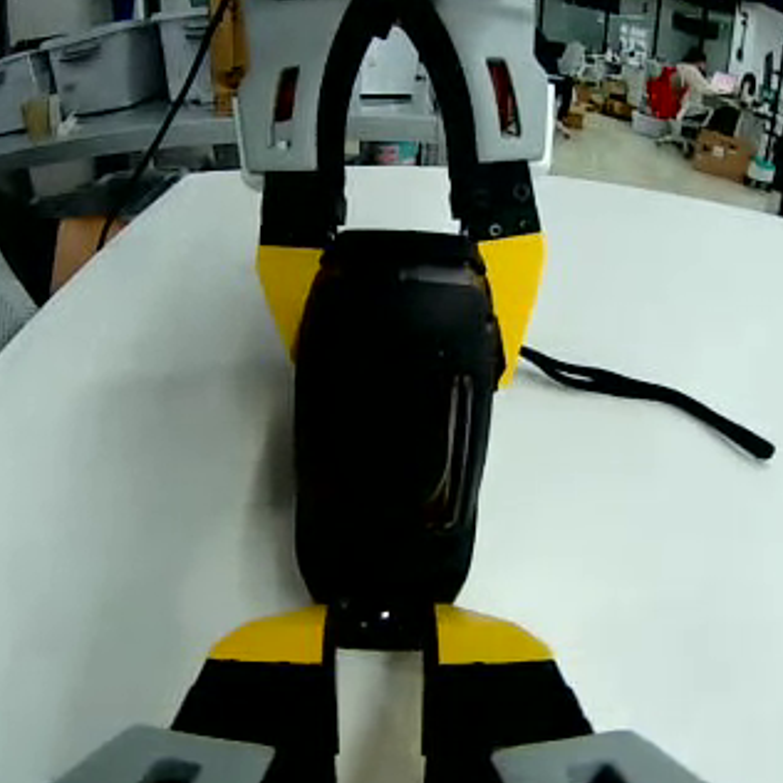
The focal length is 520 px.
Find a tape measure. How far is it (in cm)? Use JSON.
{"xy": [380, 405], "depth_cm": 10.6}
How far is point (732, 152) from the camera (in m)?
3.380
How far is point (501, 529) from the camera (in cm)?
15.7
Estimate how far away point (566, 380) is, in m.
0.214
